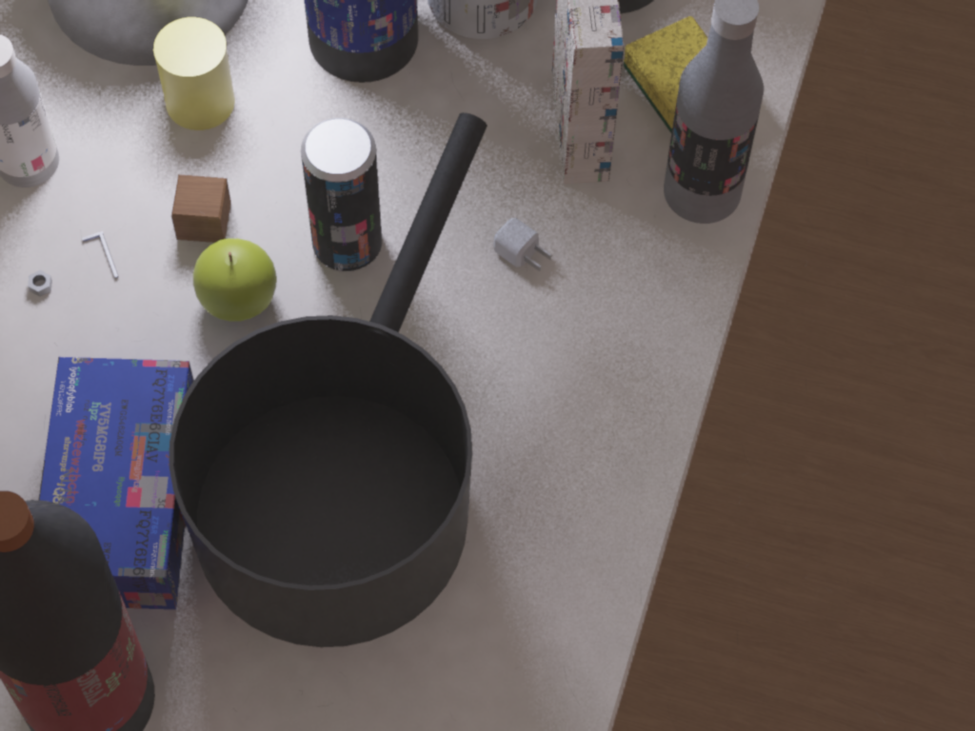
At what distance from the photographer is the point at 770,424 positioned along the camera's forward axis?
258.4 centimetres

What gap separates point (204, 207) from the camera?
158.0 cm

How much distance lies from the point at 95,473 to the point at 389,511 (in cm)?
20.7

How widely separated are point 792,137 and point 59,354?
1.436 m

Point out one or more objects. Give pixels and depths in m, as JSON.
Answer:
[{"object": "nut", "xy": [37, 278], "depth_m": 1.588}]

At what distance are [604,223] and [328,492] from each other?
0.303m

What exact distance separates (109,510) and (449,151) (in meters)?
0.340

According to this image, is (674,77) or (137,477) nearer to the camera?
(137,477)

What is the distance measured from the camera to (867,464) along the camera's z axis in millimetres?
2561

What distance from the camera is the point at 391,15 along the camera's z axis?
1.613 metres

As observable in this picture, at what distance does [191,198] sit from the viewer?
1583 mm

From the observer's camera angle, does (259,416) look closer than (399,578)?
No

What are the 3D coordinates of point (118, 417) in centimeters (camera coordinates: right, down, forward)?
(-25.5, 3.6, 147.4)

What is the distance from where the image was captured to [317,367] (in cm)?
150.7

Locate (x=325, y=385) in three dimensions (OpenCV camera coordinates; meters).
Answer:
(-0.117, 0.015, 1.531)

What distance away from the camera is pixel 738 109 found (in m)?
1.493

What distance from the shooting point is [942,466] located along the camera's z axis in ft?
8.401

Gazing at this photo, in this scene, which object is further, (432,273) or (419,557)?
(432,273)
